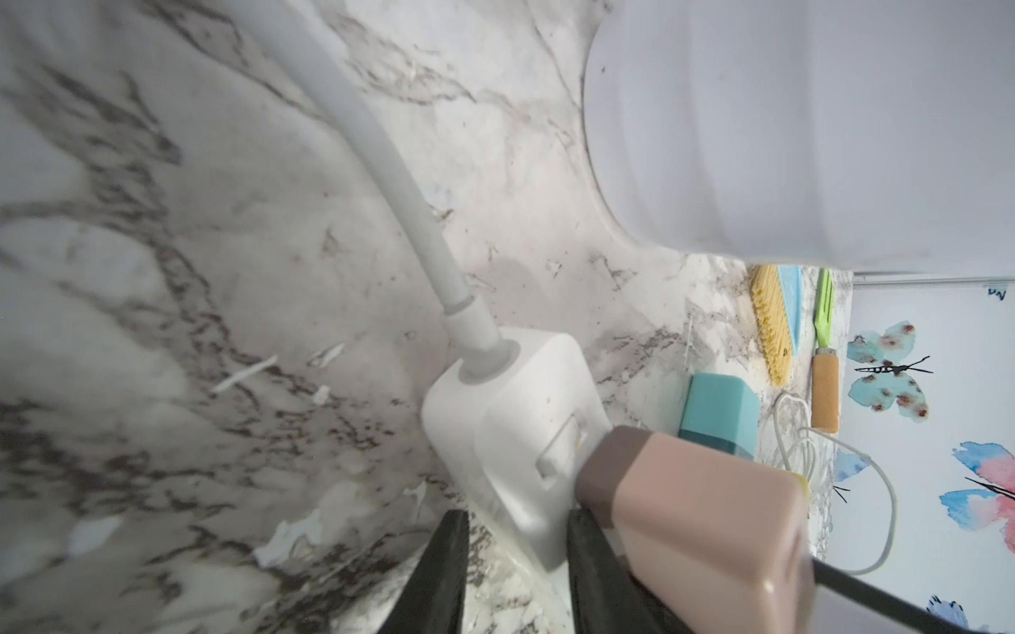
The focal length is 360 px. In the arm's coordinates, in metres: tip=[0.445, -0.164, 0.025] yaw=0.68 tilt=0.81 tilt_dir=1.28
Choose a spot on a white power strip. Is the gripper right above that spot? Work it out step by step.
White power strip: pixel (510, 416)
Going straight down, the gripper lands at: (512, 523)
Error right in the picture ≈ -0.010 m
Error up in the picture ≈ 0.032 m
Picture right, in the arm's axes = (cos(yaw), sin(yaw)) = (cos(0.68), sin(0.68)) = (0.778, 0.629)
Picture up, in the arm's axes = (-sin(yaw), cos(yaw)) = (-0.629, 0.778)
Move = error right · picture right + error up · picture up = -0.010 · (0.778, 0.629) + 0.032 · (-0.629, 0.778) = (-0.028, 0.019) m
New position = tip + move = (0.445, -0.164) + (-0.028, 0.019) = (0.417, -0.145) m
Distance to move = √((-0.028)² + 0.019²) = 0.034 m
Lined up (within 0.02 m)? 0.034 ≥ 0.02, so no
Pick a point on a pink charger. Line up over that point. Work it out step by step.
Pink charger: pixel (702, 526)
Going straight down, the gripper lands at: (512, 523)
Error right in the picture ≈ 0.017 m
Error up in the picture ≈ 0.011 m
Picture right, in the arm's axes = (cos(yaw), sin(yaw)) = (cos(0.68), sin(0.68)) = (0.778, 0.629)
Picture up, in the arm's axes = (-sin(yaw), cos(yaw)) = (-0.629, 0.778)
Move = error right · picture right + error up · picture up = 0.017 · (0.778, 0.629) + 0.011 · (-0.629, 0.778) = (0.006, 0.019) m
New position = tip + move = (0.445, -0.164) + (0.006, 0.019) = (0.451, -0.145) m
Distance to move = √(0.006² + 0.019²) = 0.01992 m
Lined up already (within 0.02 m)? 0.01992 < 0.02, so yes
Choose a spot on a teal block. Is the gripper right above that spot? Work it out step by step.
Teal block: pixel (719, 411)
Going straight down, the gripper lands at: (512, 523)
Error right in the picture ≈ 0.140 m
Error up in the picture ≈ 0.003 m
Picture right, in the arm's axes = (cos(yaw), sin(yaw)) = (cos(0.68), sin(0.68)) = (0.778, 0.629)
Picture up, in the arm's axes = (-sin(yaw), cos(yaw)) = (-0.629, 0.778)
Move = error right · picture right + error up · picture up = 0.140 · (0.778, 0.629) + 0.003 · (-0.629, 0.778) = (0.107, 0.090) m
New position = tip + move = (0.445, -0.164) + (0.107, 0.090) = (0.552, -0.074) m
Distance to move = √(0.107² + 0.090²) = 0.140 m
Lined up (within 0.02 m)? 0.140 ≥ 0.02, so no
